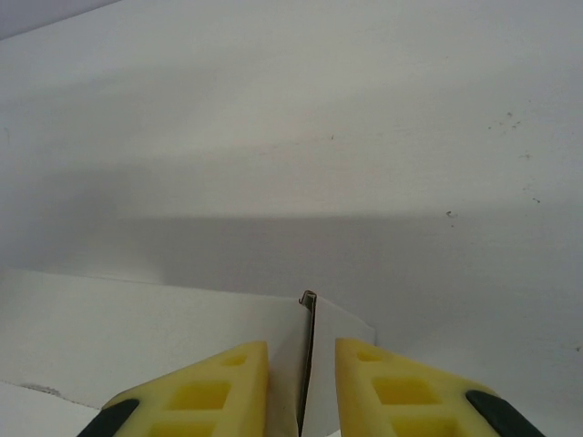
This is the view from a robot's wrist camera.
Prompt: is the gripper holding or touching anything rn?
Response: The fingers are right at a folded white piece with a dark edge, but it's not clear whether they're gripping it.

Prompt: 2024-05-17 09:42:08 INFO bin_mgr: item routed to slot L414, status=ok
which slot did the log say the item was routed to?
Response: It was routed to slot L414.

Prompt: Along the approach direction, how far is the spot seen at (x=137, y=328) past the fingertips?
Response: Approx. 2.7 centimetres.

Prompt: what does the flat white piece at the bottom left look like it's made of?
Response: Cardboard or stiff paper

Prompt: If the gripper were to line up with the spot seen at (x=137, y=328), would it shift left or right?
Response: Left.

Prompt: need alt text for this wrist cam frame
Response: Yellow gripper fingers over a folded white piece on a pale, lightly speckled surface.

